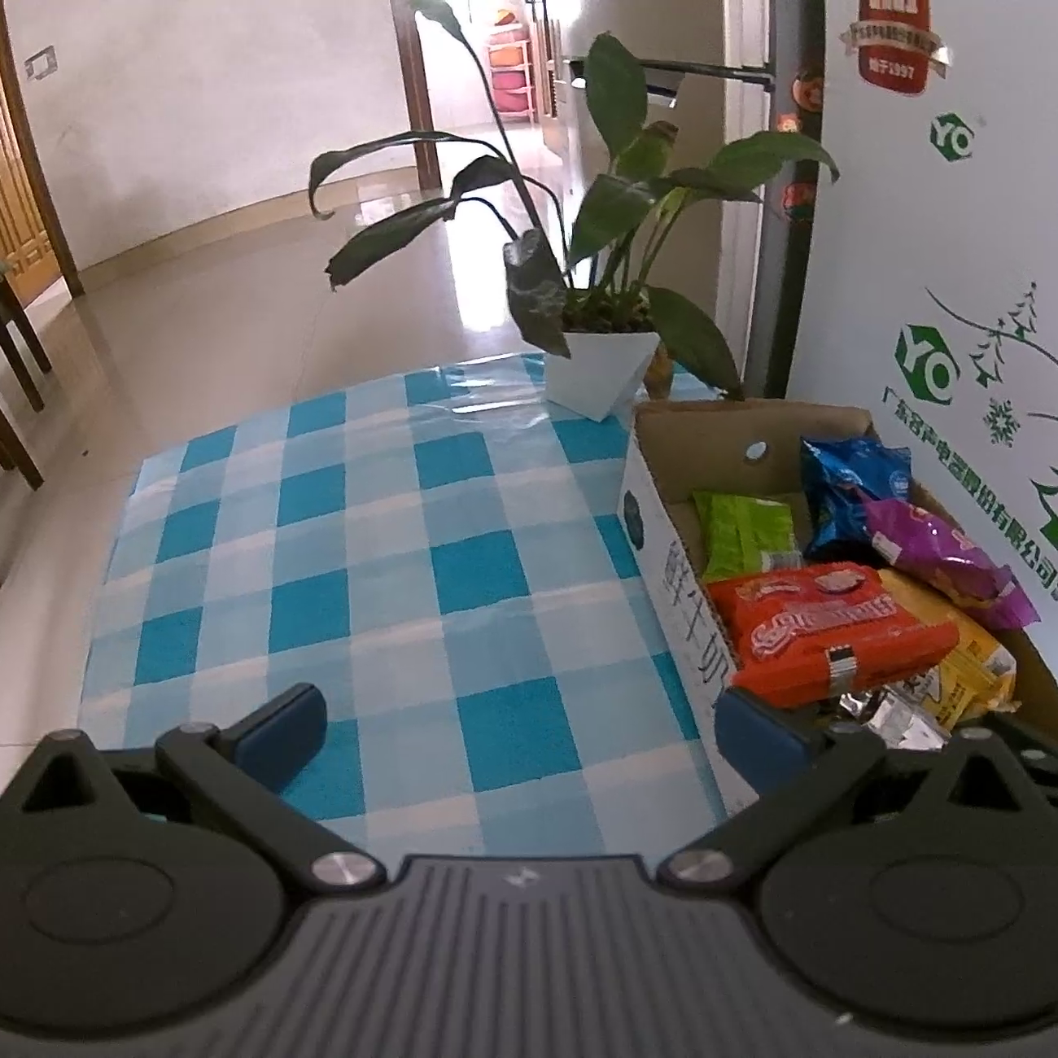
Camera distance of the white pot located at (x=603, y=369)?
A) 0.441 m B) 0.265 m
A
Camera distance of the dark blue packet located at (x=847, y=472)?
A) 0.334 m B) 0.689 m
A
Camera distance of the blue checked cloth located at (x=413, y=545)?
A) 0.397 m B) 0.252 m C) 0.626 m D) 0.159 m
A
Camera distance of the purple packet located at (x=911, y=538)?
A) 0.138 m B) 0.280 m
B
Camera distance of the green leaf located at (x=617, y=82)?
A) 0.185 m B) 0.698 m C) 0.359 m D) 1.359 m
C
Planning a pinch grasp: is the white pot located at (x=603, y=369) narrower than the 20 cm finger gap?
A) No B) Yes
B
